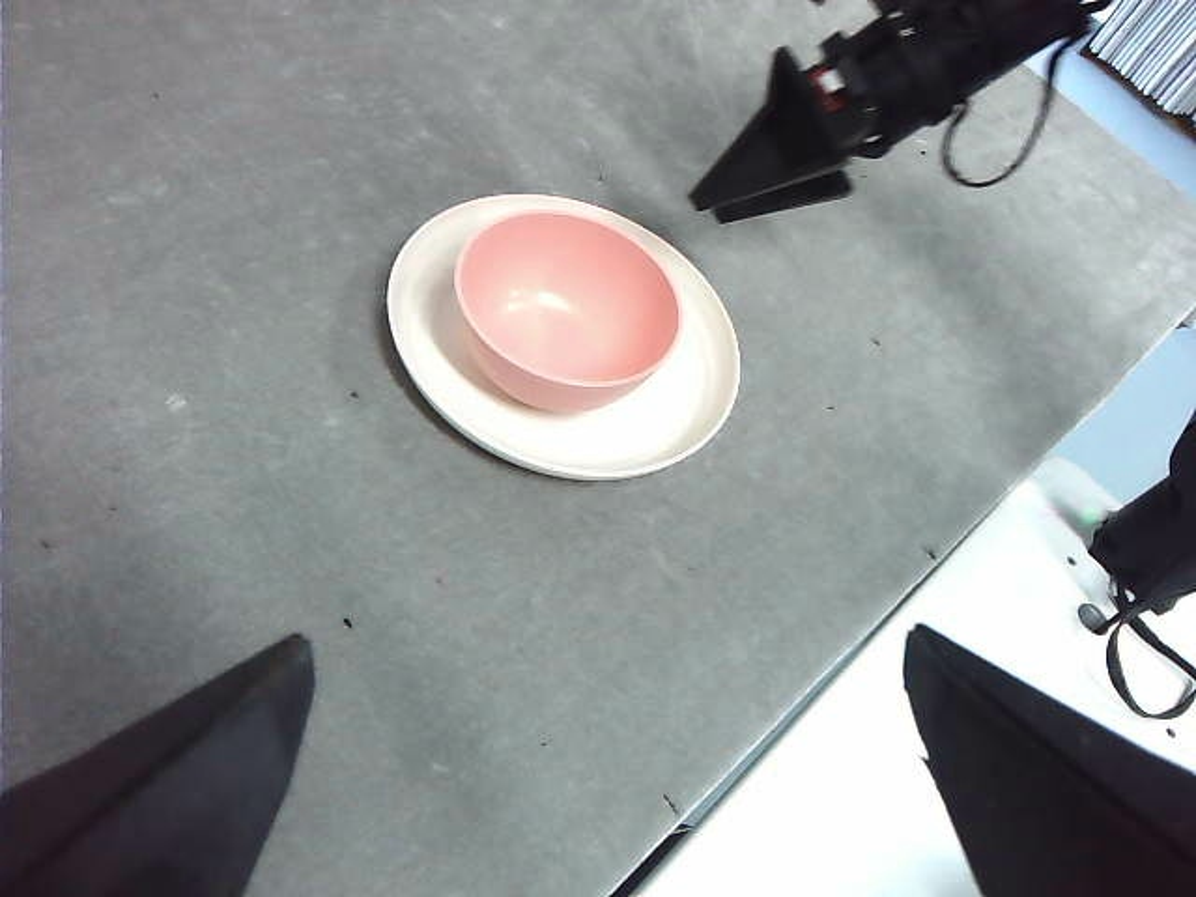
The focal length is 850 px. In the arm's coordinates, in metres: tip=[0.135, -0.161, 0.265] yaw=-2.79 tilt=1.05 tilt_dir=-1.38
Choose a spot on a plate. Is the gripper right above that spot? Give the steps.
Plate: pixel (694, 402)
Where the gripper would land: below the picture
Error right in the picture ≈ 0.115 m
Error up in the picture ≈ 0.278 m
Picture right, in the arm's axes = (cos(yaw), sin(yaw)) = (cos(-2.79), sin(-2.79)) = (-0.939, -0.344)
Picture up, in the arm's axes = (-sin(yaw), cos(yaw)) = (0.344, -0.939)
Move = error right × picture right + error up × picture up = 0.115 × (-0.939, -0.344) + 0.278 × (0.344, -0.939) = (-0.012, -0.301) m
New position = tip + move = (0.135, -0.161) + (-0.012, -0.301) = (0.123, -0.462) m
Length of the move = √((-0.012)² + (-0.301)²) = 0.301 m
Lined up (within 0.02 m)? 0.301 ≥ 0.02, so no
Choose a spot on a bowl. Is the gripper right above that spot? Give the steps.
Bowl: pixel (561, 301)
Where the gripper would land: below the picture
Error right in the picture ≈ 0.030 m
Error up in the picture ≈ 0.327 m
Picture right, in the arm's axes = (cos(yaw), sin(yaw)) = (cos(-2.79), sin(-2.79)) = (-0.939, -0.344)
Picture up, in the arm's axes = (-sin(yaw), cos(yaw)) = (0.344, -0.939)
Move = error right × picture right + error up × picture up = 0.030 × (-0.939, -0.344) + 0.327 × (0.344, -0.939) = (0.084, -0.317) m
New position = tip + move = (0.135, -0.161) + (0.084, -0.317) = (0.219, -0.478) m
Length of the move = √(0.084² + (-0.317)²) = 0.328 m
Lined up (within 0.02 m)? 0.328 ≥ 0.02, so no
